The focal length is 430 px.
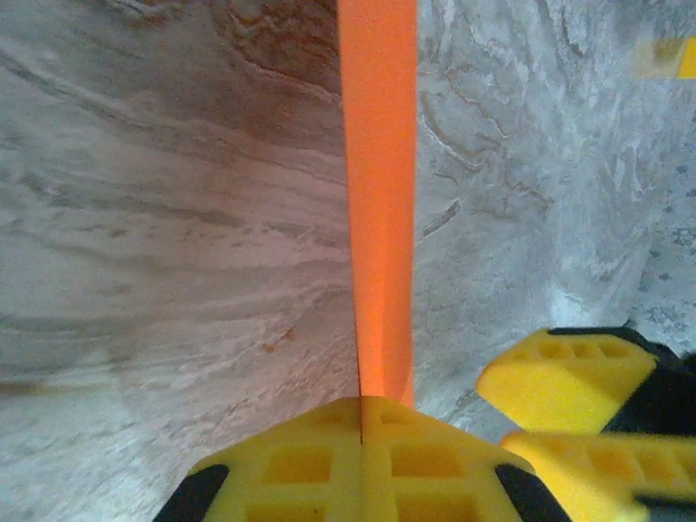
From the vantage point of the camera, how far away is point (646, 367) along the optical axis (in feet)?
0.512

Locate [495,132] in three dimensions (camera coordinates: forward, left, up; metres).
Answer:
(0.178, -0.059, 0.054)

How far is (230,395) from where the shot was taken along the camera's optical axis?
0.390 feet

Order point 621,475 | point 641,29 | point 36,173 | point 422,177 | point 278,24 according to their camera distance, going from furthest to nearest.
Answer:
point 641,29
point 422,177
point 621,475
point 278,24
point 36,173

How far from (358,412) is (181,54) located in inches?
3.09

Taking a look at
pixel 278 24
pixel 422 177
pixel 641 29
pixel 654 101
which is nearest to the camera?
pixel 278 24

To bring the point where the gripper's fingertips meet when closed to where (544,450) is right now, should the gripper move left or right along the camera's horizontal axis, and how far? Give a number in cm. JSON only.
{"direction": "right", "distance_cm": 5.5}

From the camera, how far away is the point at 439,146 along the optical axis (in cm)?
15.4

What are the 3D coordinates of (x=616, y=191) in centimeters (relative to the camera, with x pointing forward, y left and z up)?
(33.4, -20.8, 5.5)

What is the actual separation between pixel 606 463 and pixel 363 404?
8.5cm

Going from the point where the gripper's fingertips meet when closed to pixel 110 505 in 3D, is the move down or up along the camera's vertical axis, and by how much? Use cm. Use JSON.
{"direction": "down", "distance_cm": 2.4}

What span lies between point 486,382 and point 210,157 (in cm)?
13.0

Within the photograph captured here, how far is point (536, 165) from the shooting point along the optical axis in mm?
217

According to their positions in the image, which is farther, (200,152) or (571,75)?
(571,75)

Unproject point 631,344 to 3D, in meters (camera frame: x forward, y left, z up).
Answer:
(0.168, -0.111, -0.033)

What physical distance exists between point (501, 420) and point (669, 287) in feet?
1.443

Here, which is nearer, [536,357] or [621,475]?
[621,475]

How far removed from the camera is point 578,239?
0.989 ft

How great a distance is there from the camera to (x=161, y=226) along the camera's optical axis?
0.092 metres

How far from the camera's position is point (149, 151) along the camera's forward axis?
0.086 m

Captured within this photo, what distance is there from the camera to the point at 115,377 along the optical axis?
9.4cm

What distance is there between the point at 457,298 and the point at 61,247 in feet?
0.518

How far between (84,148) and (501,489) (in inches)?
3.50

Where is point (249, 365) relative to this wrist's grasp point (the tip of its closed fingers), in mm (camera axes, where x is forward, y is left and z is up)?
(28, 31, 5)

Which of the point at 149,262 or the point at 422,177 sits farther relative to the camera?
the point at 422,177

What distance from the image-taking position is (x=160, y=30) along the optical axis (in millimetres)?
80

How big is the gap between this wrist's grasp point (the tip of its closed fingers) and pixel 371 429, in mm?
19
